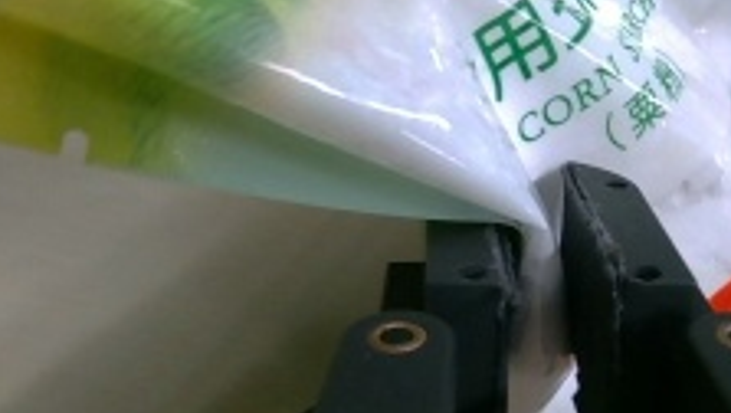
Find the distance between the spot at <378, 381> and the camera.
0.064 m
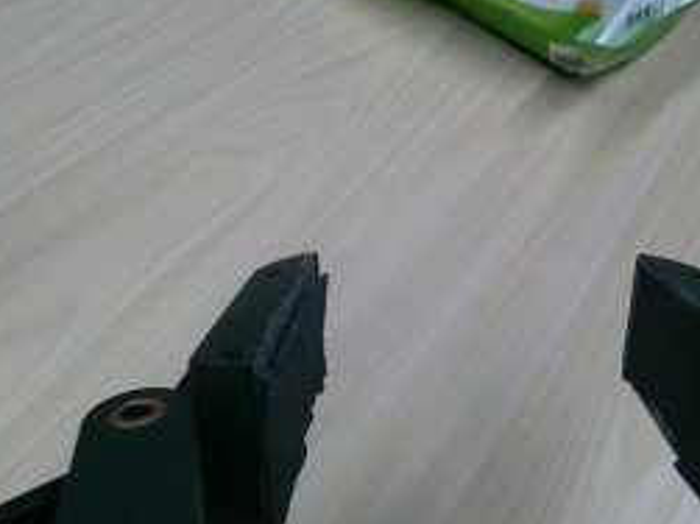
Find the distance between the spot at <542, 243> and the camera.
0.212 m
